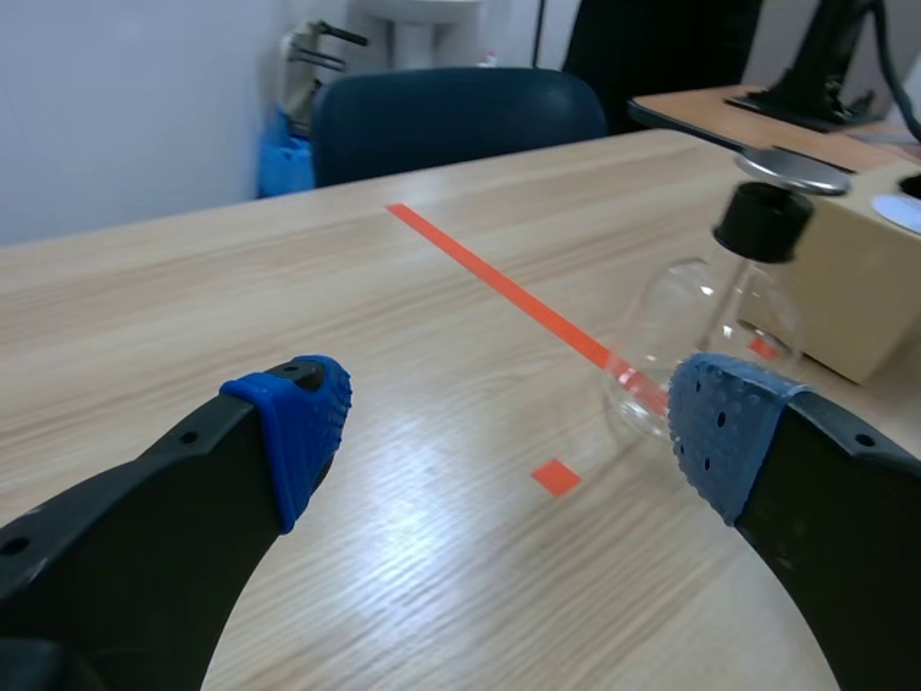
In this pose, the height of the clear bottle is 154 millimeters.
